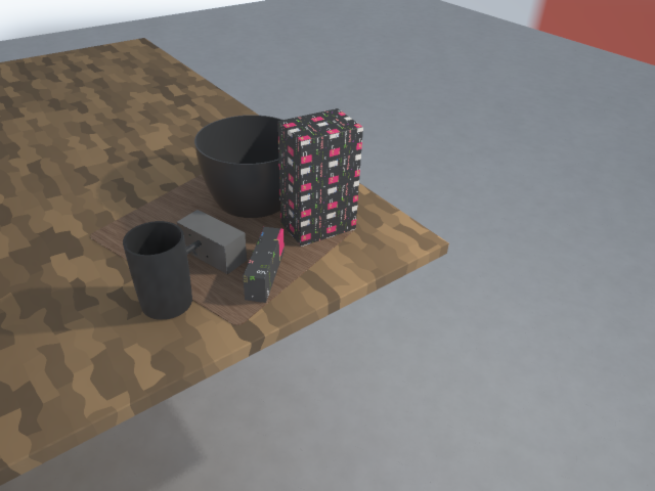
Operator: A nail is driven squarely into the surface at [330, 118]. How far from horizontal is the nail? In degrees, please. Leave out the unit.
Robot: 90
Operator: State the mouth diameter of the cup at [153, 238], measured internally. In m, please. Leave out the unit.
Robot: 0.08
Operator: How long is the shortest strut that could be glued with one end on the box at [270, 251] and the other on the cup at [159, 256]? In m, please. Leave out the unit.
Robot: 0.08
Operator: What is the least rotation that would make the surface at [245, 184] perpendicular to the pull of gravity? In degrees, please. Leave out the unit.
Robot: 84
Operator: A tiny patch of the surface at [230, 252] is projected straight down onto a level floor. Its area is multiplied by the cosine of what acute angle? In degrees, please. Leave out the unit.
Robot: 90
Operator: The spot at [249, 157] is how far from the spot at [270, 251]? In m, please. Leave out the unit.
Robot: 0.33
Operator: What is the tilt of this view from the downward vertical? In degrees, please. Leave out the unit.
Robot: 52
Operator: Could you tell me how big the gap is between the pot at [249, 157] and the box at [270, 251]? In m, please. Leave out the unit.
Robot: 0.08
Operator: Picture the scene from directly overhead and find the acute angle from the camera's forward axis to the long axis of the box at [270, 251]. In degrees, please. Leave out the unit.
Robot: 8
